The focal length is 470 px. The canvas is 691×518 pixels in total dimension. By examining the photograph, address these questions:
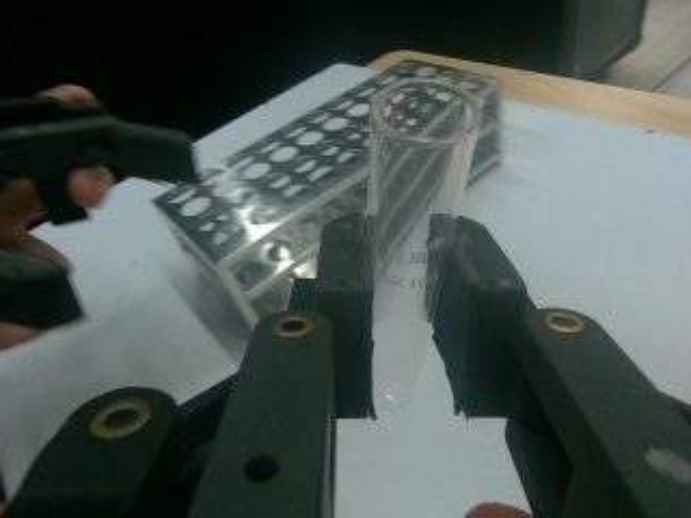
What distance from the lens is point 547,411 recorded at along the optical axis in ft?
0.210

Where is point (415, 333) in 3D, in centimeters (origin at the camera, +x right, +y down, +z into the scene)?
(1.5, 1.6, 9.8)

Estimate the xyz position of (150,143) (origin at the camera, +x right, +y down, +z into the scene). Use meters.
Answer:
(-0.087, -0.051, 0.212)

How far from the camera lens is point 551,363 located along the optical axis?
0.064 meters

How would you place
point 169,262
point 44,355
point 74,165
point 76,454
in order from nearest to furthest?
point 76,454, point 74,165, point 44,355, point 169,262

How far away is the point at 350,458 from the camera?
23.6cm

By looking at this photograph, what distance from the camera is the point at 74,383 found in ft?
1.045

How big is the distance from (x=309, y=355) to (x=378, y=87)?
0.339 m

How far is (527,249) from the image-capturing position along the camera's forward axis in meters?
0.309

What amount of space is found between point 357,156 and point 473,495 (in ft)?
0.671

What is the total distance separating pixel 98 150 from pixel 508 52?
135.7 cm

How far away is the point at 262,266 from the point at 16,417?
0.190 m

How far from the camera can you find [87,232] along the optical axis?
455mm

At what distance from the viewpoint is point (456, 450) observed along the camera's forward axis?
8.93 inches

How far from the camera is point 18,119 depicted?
22.0cm

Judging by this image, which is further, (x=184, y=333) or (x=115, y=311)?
(x=115, y=311)

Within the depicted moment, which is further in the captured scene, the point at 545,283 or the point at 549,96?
the point at 549,96

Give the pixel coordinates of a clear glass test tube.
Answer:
(417, 182)
